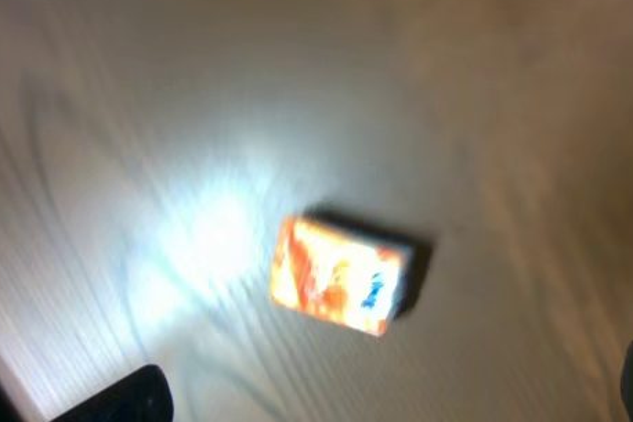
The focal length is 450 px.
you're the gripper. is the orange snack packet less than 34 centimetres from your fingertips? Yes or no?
yes
